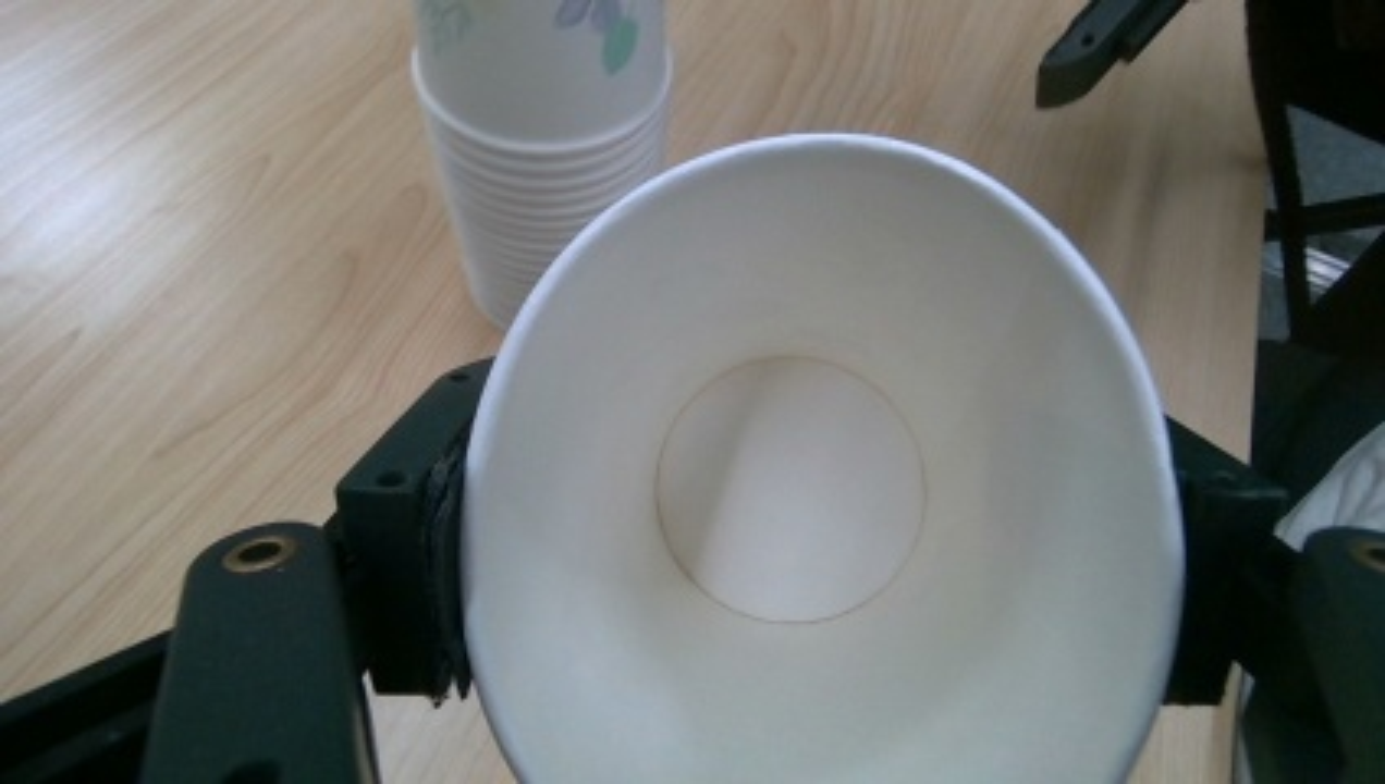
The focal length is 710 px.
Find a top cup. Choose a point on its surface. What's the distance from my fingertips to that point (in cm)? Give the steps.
Where the fingertips would meet: pixel (756, 433), depth ≈ 11.2 cm
Top cup: pixel (540, 70), depth ≈ 16.6 cm
Ahead = object depth - fingertip depth = 16.6 - 11.2 = 5.4 cm
Right of the fingertips ≈ -4.6 cm
Down from the fingertips ≈ -8.2 cm
Straight-line distance = √(ahead² + right² + down²) = √(5.4² + (-4.6)² + (-8.2)²) = 10.8 cm
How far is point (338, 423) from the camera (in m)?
0.240
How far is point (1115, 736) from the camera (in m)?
0.063
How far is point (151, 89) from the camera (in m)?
0.305
